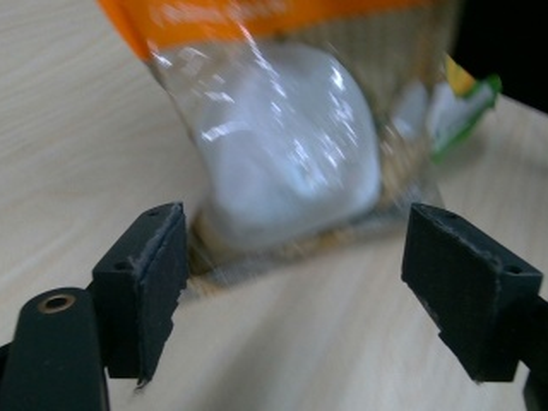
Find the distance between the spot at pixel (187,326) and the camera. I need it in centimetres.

about 15.1 centimetres

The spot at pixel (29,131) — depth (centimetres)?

about 20.2 centimetres

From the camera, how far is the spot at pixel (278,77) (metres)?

about 0.145 metres

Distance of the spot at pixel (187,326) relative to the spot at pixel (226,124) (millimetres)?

about 82 millimetres

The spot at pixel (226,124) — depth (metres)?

about 0.139 metres

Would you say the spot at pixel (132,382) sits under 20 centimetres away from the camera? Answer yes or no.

yes

